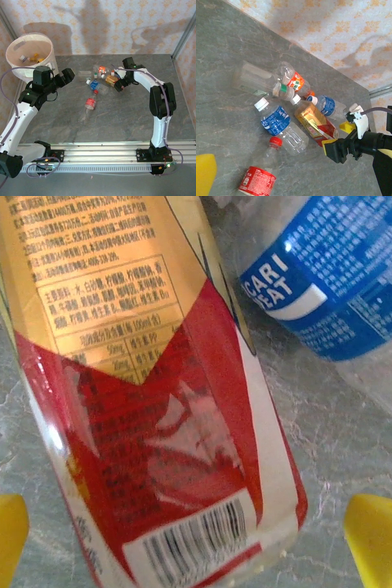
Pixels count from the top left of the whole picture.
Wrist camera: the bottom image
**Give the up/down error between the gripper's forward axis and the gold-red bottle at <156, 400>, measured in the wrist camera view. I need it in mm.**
37 up

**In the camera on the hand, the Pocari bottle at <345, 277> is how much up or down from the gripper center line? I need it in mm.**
62 up

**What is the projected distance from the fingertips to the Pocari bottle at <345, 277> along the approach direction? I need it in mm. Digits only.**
22

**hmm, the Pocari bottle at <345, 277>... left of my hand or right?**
right

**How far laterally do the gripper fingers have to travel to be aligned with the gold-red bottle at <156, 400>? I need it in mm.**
7 to the left

